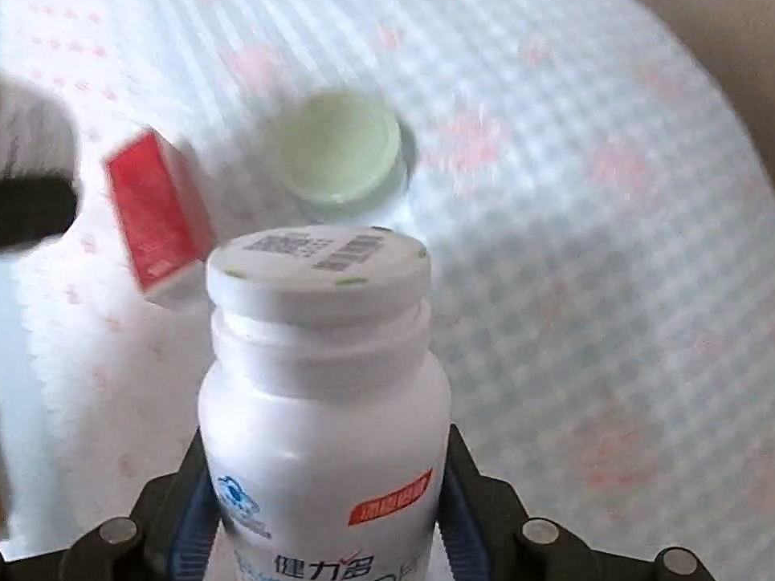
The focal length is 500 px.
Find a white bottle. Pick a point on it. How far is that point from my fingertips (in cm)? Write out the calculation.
Where the fingertips would meet: at (331, 448), depth: about 12.9 cm
White bottle: at (325, 392), depth: about 7.8 cm
Ahead = object depth - fingertip depth = 7.8 - 12.9 = -5.1 cm
Right of the fingertips: about -0.1 cm
Down from the fingertips: about -2.4 cm
Total distance = sqrt(ahead^2 + right^2 + down^2) = sqrt((-5.1)^2 + (-0.1)^2 + (-2.4)^2) = 5.6 cm
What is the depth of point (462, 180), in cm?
26.8
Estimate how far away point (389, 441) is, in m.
0.08
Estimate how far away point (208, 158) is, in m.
0.31
